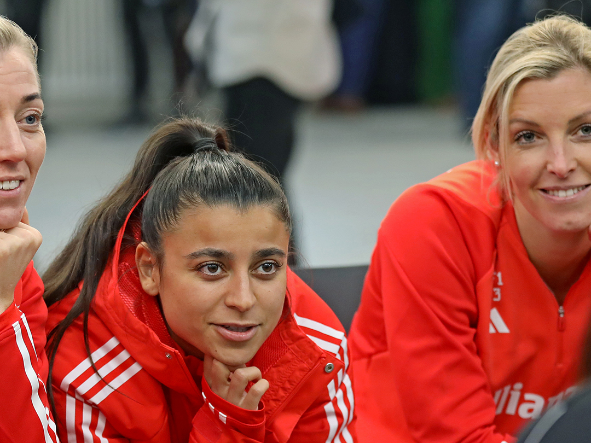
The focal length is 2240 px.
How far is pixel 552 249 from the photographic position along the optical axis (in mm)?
4272

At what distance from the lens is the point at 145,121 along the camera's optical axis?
15042 mm

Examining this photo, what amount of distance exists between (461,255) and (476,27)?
7.23m

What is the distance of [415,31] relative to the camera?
52.0 feet

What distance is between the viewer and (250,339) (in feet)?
12.5

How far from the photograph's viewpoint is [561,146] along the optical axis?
407cm

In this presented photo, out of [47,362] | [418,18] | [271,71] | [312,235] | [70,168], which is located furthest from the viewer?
[418,18]

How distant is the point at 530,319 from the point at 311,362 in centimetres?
55

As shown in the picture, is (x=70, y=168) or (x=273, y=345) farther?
(x=70, y=168)

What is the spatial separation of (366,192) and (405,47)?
4.81 m

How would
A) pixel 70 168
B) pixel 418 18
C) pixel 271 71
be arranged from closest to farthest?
pixel 271 71, pixel 70 168, pixel 418 18

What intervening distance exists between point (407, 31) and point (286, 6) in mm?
7964

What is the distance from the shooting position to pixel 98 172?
39.4 feet

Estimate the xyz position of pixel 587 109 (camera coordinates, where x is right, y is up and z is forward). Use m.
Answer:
(0.53, 0.21, 4.08)

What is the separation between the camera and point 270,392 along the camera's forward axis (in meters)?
3.87

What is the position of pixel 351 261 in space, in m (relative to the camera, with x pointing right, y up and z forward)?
(0.22, -0.16, 8.82)

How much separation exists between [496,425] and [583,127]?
2.01 ft

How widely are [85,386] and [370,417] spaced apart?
3.32ft

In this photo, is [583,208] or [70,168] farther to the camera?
[70,168]

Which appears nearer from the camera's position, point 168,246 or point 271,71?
point 168,246

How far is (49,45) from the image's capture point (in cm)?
1569

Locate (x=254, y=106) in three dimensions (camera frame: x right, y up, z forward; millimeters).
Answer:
(-148, 411, 8033)

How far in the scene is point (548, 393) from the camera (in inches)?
169
